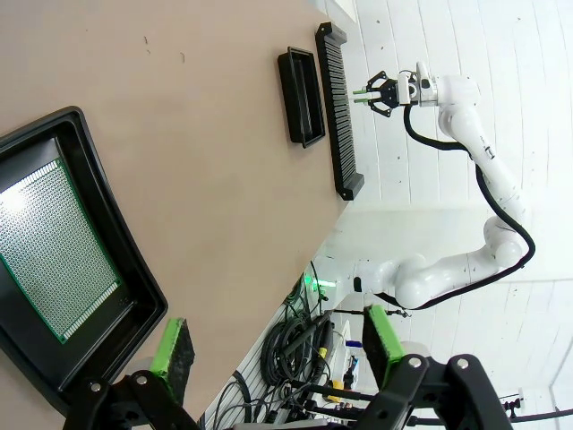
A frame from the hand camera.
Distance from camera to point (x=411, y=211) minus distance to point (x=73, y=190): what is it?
About 1.72 m.

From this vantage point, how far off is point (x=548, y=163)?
Maybe 1.58 m.

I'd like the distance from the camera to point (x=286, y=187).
0.57 m, roughly.

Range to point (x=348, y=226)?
Maybe 2.14 m.

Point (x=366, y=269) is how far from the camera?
1.03 m or so.

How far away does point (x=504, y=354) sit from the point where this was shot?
It's about 2.15 m away.

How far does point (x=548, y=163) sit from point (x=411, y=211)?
Around 1.03 m.

